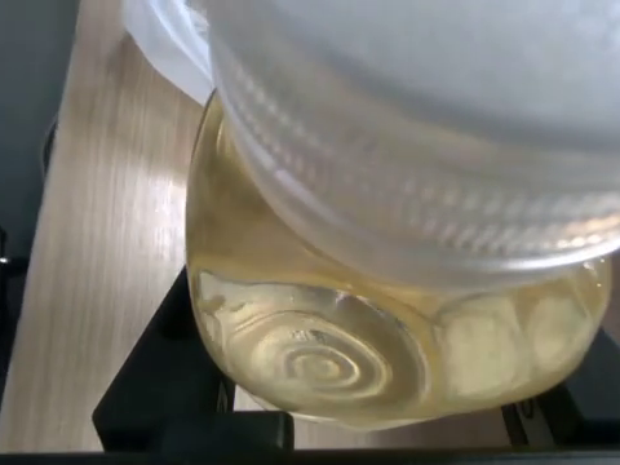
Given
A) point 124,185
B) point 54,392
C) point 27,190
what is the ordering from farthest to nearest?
point 27,190 > point 124,185 > point 54,392

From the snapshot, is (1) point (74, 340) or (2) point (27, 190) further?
(2) point (27, 190)

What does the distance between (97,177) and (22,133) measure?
865mm

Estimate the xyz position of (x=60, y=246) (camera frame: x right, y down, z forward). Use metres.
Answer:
(-0.169, 0.009, 0.287)

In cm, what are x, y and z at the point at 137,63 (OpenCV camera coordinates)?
(-15.0, -14.7, 36.9)

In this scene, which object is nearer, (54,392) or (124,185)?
(54,392)

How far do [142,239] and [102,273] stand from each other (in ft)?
0.12

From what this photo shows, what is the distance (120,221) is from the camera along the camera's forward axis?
1.035 ft

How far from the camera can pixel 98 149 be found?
0.33 meters

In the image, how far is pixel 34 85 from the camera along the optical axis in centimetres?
104.4

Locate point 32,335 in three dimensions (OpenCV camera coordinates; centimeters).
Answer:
(-17.1, 6.3, 26.2)

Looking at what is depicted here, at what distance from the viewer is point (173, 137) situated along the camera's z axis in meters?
0.36

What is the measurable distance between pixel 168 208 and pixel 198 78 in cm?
10.3

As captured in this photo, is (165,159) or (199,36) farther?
(165,159)

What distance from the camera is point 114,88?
1.147 feet

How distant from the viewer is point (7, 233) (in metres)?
0.90

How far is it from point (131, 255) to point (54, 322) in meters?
0.07

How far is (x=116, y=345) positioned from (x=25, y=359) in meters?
0.05

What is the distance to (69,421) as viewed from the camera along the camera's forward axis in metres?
0.26

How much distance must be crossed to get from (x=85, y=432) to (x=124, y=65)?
286mm

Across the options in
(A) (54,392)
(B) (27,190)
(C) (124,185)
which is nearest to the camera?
(A) (54,392)

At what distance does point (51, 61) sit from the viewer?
1.09 metres

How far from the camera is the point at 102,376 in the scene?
0.901 ft
